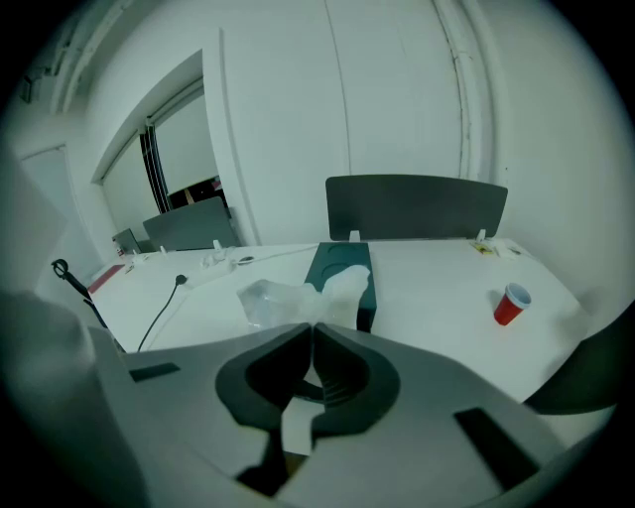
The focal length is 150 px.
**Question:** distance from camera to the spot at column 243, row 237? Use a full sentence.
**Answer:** The distance between the camera and the spot at column 243, row 237 comes out to 28.1 inches.

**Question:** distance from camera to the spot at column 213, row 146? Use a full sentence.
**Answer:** The distance between the camera and the spot at column 213, row 146 comes out to 19.5 inches.

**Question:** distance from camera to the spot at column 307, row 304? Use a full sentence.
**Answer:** The distance between the camera and the spot at column 307, row 304 comes out to 4.7 inches.

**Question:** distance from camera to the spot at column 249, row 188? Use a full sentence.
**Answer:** The distance between the camera and the spot at column 249, row 188 comes out to 23.9 inches.

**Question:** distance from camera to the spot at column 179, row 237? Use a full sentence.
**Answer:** The distance between the camera and the spot at column 179, row 237 comes out to 27.2 inches.

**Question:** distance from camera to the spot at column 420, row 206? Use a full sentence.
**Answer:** The distance between the camera and the spot at column 420, row 206 comes out to 18.4 inches.

